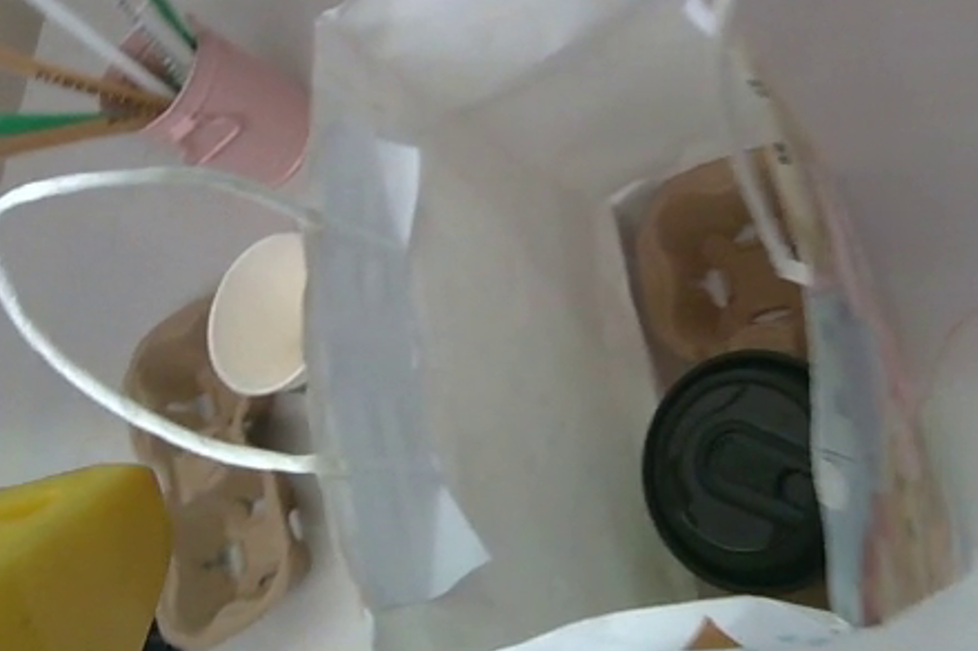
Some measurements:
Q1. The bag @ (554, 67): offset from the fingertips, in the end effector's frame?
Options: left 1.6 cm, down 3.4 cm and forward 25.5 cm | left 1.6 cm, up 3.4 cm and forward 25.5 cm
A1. left 1.6 cm, down 3.4 cm and forward 25.5 cm

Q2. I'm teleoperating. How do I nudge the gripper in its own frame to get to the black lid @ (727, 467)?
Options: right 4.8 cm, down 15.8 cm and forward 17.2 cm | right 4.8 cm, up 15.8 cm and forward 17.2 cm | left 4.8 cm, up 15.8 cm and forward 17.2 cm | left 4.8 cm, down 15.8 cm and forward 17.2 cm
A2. right 4.8 cm, down 15.8 cm and forward 17.2 cm

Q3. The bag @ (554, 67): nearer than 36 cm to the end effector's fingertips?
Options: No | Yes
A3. Yes

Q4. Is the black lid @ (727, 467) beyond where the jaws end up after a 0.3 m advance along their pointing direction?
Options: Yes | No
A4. No

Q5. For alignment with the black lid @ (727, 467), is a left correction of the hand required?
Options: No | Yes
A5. No

